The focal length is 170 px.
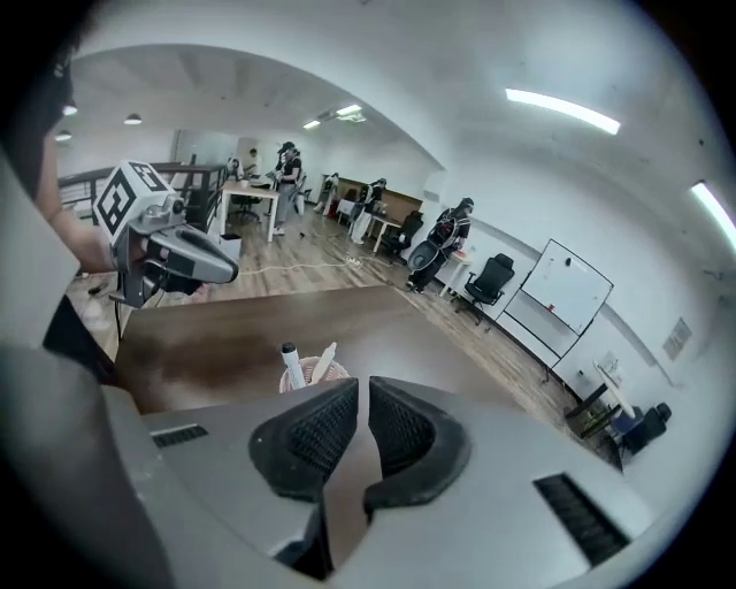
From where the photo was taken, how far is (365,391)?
298 mm

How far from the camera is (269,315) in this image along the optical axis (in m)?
0.367

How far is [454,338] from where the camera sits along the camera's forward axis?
1.967 m

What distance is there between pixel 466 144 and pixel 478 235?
1839 mm

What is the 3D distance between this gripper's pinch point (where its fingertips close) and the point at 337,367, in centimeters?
12.6

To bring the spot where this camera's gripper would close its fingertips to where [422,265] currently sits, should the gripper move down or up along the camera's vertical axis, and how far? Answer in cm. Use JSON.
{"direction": "up", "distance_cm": 42.9}

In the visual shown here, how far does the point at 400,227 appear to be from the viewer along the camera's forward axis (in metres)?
3.563

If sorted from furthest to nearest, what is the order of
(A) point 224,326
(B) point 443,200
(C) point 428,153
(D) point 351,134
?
1. (D) point 351,134
2. (B) point 443,200
3. (C) point 428,153
4. (A) point 224,326

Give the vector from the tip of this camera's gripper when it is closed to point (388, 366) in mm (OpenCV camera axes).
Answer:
(55, 115, 259)

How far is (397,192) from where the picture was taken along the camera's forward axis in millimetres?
3848

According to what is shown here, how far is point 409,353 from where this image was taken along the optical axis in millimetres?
421

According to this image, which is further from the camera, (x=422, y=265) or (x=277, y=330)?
(x=422, y=265)

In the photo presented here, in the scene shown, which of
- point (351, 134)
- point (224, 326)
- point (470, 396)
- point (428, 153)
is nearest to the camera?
point (224, 326)

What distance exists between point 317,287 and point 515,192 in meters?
3.365

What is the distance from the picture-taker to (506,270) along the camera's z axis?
2.346m

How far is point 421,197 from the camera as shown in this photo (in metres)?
3.402

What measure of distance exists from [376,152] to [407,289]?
4154 millimetres

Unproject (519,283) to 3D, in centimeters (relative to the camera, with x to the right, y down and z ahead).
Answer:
(248.7, -12.5, 228.0)

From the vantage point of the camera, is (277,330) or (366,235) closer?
(277,330)

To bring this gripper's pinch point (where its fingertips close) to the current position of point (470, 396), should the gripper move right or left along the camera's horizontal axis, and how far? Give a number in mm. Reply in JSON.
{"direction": "right", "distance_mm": 264}

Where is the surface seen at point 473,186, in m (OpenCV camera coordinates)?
(1.940, -1.898, 2.573)

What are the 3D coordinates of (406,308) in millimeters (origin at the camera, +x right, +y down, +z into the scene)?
(142, 62, 602)

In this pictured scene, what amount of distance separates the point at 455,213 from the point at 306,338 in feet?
7.959

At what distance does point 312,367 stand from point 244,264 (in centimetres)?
207.0

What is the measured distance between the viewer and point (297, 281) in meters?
1.853

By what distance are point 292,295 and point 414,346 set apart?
36.3cm
